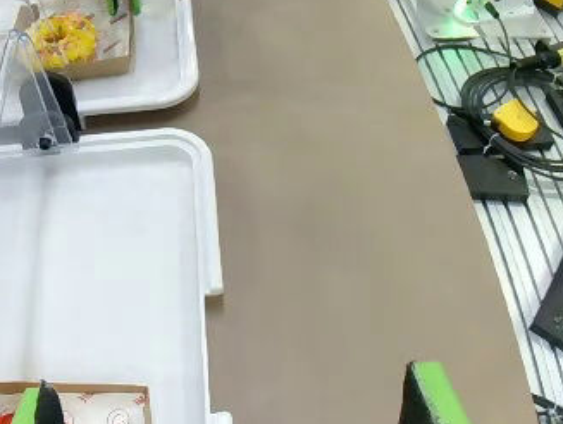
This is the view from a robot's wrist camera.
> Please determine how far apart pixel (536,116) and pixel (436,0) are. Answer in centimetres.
About 28.8 centimetres
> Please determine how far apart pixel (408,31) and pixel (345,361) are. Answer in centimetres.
About 64.3 centimetres
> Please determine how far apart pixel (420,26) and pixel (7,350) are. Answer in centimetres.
About 80.0 centimetres
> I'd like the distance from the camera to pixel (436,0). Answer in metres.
About 0.974 metres
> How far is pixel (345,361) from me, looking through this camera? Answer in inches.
About 19.2 inches
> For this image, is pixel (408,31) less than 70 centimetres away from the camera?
No
